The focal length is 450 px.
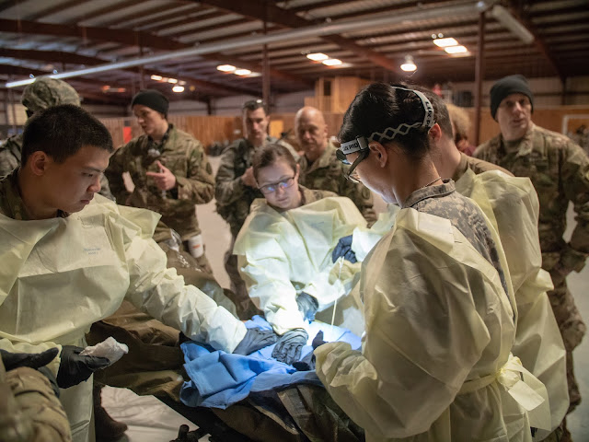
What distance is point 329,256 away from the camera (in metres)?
2.21

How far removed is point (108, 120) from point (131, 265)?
18.4ft

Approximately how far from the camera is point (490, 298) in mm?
934

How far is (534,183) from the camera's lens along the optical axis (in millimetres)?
2533

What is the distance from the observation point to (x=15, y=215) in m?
1.33

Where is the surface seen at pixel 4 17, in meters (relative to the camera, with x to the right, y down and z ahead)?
(-3.68, -2.58, 5.71)

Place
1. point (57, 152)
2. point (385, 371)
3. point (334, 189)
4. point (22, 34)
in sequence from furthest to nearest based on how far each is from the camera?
point (22, 34)
point (334, 189)
point (57, 152)
point (385, 371)

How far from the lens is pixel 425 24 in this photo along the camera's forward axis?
22.8 feet

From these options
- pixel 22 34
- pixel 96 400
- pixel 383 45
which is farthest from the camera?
pixel 383 45

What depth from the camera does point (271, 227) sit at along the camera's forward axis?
2191mm

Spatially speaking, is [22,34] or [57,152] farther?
[22,34]

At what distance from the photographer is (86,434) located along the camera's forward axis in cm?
143

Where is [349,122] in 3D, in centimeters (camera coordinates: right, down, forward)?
(13, -23, 106)

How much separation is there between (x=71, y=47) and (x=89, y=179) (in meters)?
8.10

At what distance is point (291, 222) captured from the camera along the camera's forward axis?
2.25 meters

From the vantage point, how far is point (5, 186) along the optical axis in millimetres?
1353

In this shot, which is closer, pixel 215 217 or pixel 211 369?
pixel 211 369

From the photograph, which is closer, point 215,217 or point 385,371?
point 385,371

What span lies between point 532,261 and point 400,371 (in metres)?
0.75

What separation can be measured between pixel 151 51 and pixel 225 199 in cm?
757

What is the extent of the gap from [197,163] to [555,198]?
89.1 inches

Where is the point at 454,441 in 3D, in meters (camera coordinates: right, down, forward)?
(0.36, 0.50, 1.03)

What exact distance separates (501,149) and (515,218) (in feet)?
4.95
